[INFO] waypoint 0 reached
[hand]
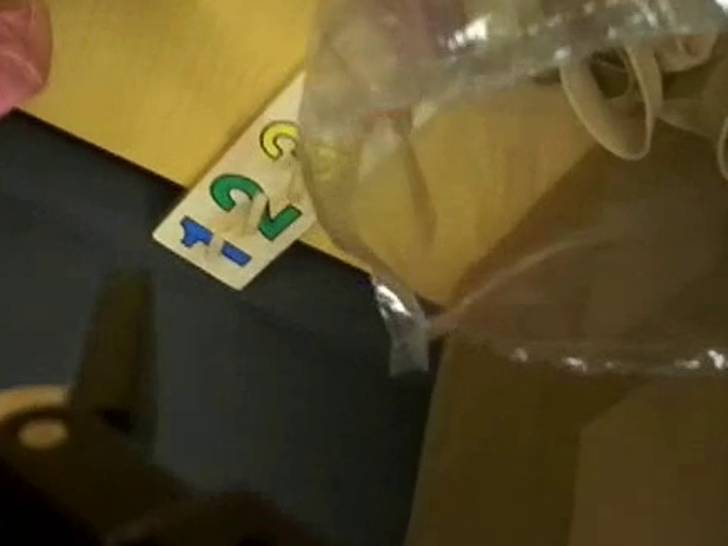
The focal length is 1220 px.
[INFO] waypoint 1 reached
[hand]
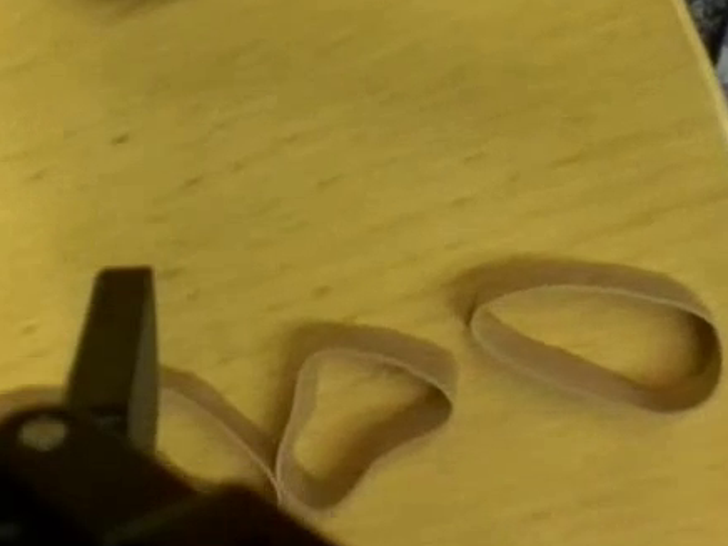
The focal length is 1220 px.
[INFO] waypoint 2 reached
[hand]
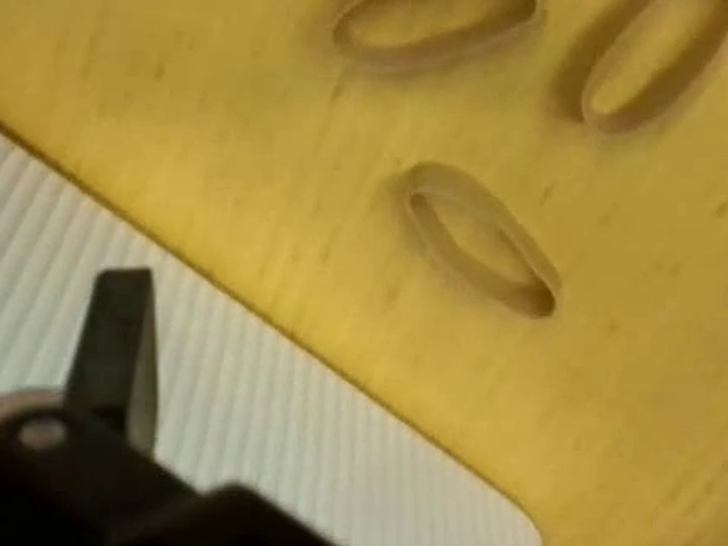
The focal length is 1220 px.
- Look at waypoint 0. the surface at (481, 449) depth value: 457 mm
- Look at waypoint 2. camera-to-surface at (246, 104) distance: 335 mm
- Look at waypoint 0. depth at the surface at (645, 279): 273 mm
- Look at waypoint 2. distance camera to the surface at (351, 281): 366 mm
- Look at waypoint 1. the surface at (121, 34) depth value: 276 mm
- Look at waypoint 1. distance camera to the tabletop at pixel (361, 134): 271 mm
